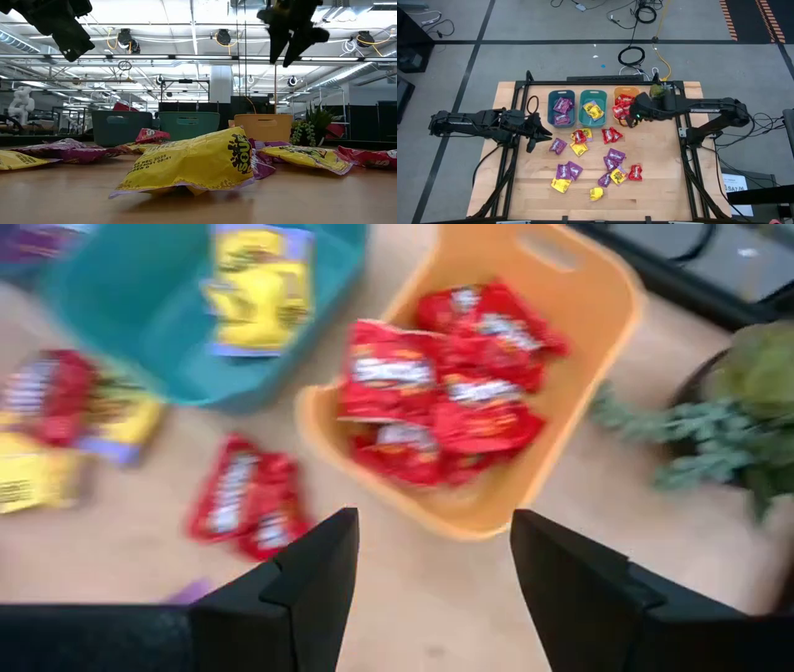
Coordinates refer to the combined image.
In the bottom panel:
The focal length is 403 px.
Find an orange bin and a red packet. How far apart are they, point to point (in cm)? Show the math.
Orange bin: at (583, 310), depth ≈ 28.6 cm
Red packet: at (242, 497), depth ≈ 28.0 cm
Offset in the image plane ≈ 27.6 cm
Depth offset = 28.6 - 28.0 = 0.6 cm
Straight-line distance = √(offset in the image plane² + depth offset²) = √(27.6² + 0.6²) = 27.6 cm
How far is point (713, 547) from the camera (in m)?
0.294
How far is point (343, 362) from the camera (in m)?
0.322
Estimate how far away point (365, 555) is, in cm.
29.5
